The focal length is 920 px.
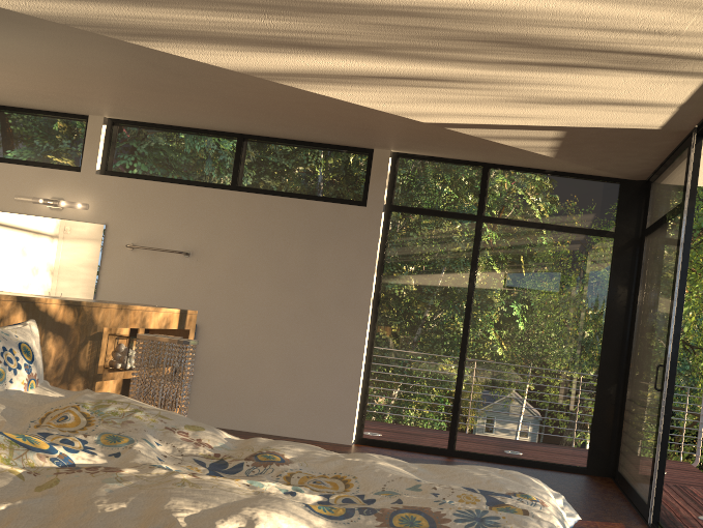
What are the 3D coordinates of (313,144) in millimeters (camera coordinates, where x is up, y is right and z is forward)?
(1013, -314, 7906)

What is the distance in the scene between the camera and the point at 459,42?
3920 millimetres

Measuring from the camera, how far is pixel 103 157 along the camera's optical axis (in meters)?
8.20

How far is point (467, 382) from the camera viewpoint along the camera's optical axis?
298 inches

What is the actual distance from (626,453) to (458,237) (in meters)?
2.26

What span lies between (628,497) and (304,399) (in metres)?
2.78

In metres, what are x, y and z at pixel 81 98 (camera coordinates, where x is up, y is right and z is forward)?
(1.16, -1.88, 6.79)

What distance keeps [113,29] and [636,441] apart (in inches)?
175

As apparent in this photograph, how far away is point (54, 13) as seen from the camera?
3.63m

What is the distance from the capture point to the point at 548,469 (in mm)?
7391

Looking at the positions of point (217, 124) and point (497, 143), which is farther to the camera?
point (217, 124)

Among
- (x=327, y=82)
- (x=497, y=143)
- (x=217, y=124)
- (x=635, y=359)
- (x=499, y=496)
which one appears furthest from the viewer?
(x=217, y=124)

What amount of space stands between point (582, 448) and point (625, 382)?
2.16 feet

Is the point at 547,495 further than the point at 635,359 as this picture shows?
No

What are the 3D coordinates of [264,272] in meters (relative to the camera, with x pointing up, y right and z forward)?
(-0.08, -0.72, 7.81)

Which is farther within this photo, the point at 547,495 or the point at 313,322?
the point at 313,322

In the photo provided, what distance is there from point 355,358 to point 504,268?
1.45m

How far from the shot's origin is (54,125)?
8295 millimetres

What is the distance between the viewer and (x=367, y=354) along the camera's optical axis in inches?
304

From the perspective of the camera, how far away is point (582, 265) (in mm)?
7484

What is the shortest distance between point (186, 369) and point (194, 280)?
3.75 metres

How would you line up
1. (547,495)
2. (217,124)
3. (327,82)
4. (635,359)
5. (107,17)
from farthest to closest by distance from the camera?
(217,124) → (635,359) → (327,82) → (107,17) → (547,495)

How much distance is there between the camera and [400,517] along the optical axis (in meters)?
2.19
